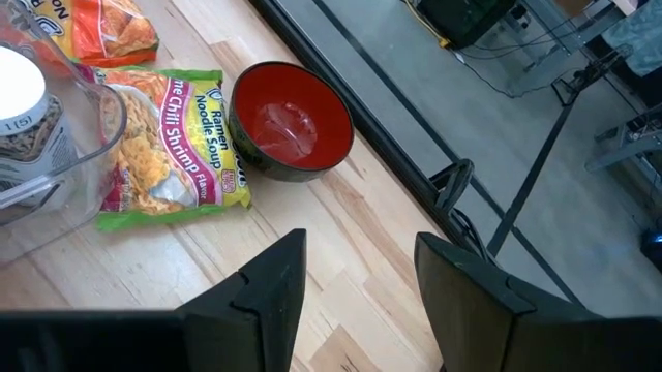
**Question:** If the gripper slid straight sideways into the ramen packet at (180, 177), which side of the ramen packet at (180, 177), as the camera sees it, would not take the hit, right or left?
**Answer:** left

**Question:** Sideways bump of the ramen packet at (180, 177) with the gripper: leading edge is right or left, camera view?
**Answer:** left

